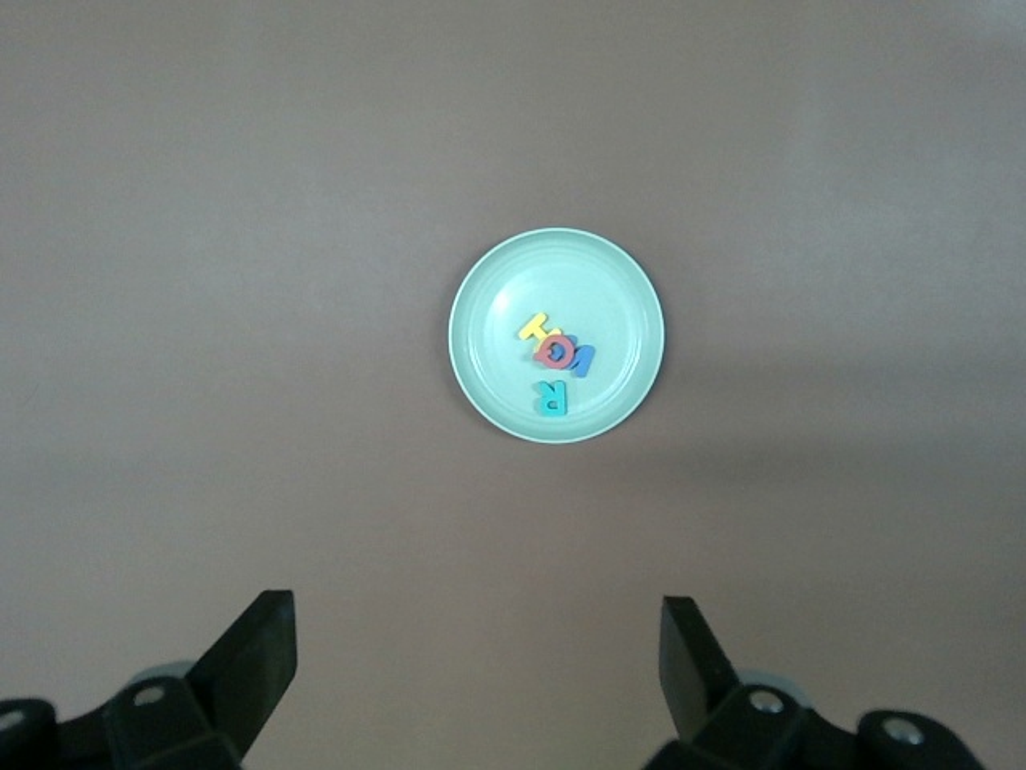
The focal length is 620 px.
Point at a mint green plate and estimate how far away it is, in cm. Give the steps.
Location: (571, 276)
Edges: (449, 335), (662, 335)
Size in pixels = 662 - 449 = 213 px
Physical size ≈ 19.8 cm
Depth = focal length × physical size / size in pixels = 620 × 19.8 / 213 = 57.6 cm
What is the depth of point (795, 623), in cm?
63.9
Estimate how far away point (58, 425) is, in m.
0.623
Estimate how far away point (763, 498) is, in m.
0.621
